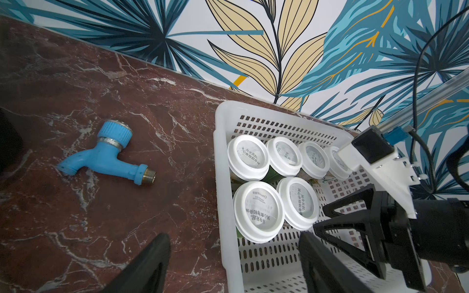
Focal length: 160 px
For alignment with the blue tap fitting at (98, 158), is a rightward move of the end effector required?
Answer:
No
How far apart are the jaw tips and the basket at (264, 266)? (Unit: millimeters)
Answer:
205 mm
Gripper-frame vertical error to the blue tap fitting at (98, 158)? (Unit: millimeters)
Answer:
Down by 23 mm
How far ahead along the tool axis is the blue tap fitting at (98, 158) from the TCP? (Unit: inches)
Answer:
4.9 in
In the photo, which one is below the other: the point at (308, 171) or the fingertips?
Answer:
The fingertips
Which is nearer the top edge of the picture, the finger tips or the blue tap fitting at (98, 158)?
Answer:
The blue tap fitting at (98, 158)
